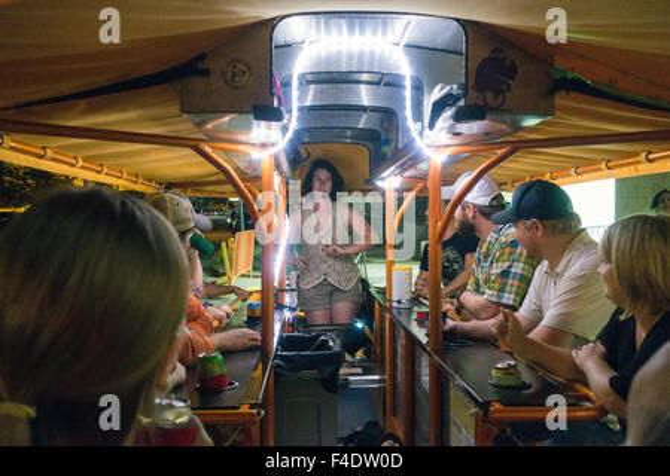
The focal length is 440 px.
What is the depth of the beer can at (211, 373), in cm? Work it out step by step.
Endpoints: (213, 352), (213, 391)
True size ~ 16.8 cm
Size in pixels = 391 - 352 = 39 px
Distance = focal length * true size / size in pixels = 440 * 16.8 / 39 = 189.5 cm
